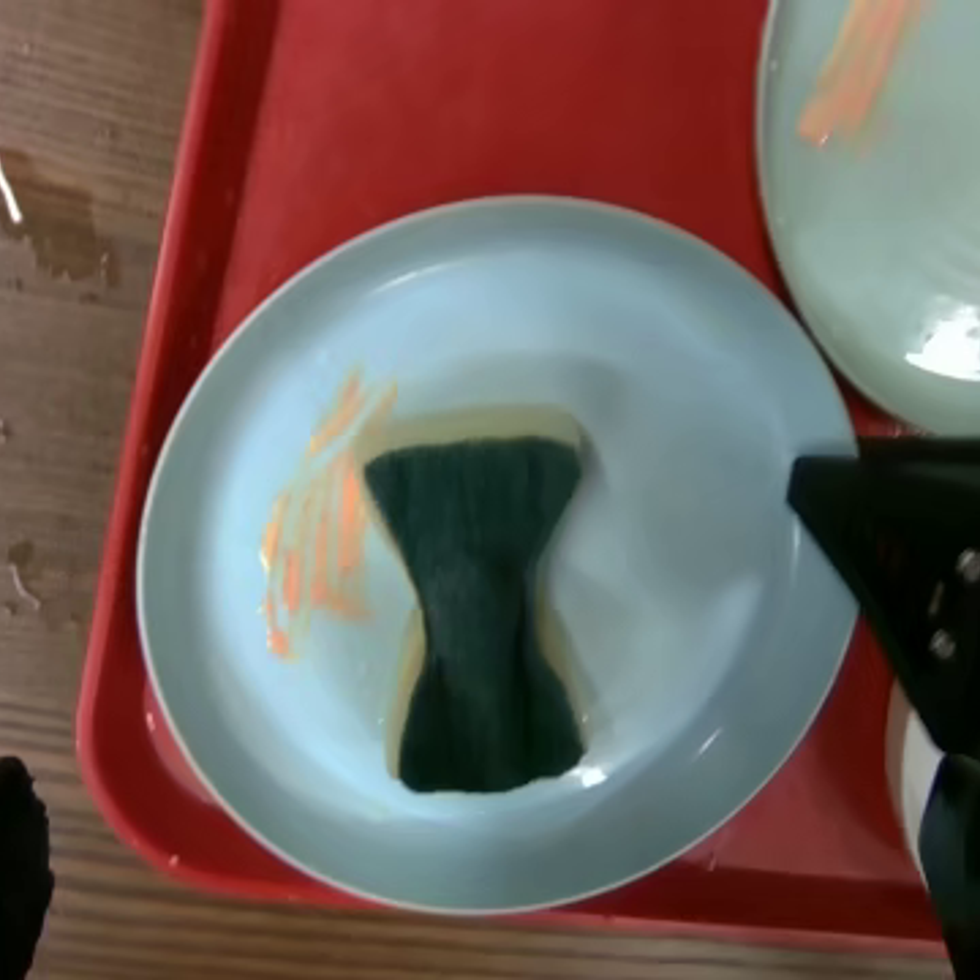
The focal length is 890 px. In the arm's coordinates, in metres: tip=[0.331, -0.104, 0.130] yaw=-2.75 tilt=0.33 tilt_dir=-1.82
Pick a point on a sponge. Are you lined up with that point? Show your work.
Sponge: pixel (469, 475)
Spot straight below the gripper: (373, 524)
Offset right in the image ≈ 0.020 m
Offset up in the image ≈ 0.018 m
Image right, in the arm's axes = (cos(yaw), sin(yaw)) = (cos(-2.75), sin(-2.75)) = (-0.924, -0.382)
Image up, in the arm's axes = (-sin(yaw), cos(yaw)) = (0.382, -0.924)
Move = offset right × image right + offset up × image up = 0.020 × (-0.924, -0.382) + 0.018 × (0.382, -0.924) = (-0.012, -0.024) m
Goal = tip + move = (0.331, -0.104) + (-0.012, -0.024) = (0.319, -0.128) m
Length of the move = √((-0.012)² + (-0.024)²) = 0.027 m
Lined up (within 0.02 m)? 0.027 ≥ 0.02, so no
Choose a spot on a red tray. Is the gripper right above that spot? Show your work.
Red tray: pixel (379, 107)
Spot straight below the gripper: (373, 524)
Offset right in the image ≈ 0.003 m
Offset up in the image ≈ 0.101 m
Image right, in the arm's axes = (cos(yaw), sin(yaw)) = (cos(-2.75), sin(-2.75)) = (-0.924, -0.382)
Image up, in the arm's axes = (-sin(yaw), cos(yaw)) = (0.382, -0.924)
Move = offset right × image right + offset up × image up = 0.003 × (-0.924, -0.382) + 0.101 × (0.382, -0.924) = (0.036, -0.094) m
Goal = tip + move = (0.331, -0.104) + (0.036, -0.094) = (0.367, -0.198) m
Length of the move = √(0.036² + (-0.094)²) = 0.101 m
Lined up (within 0.02 m)? 0.101 ≥ 0.02, so no
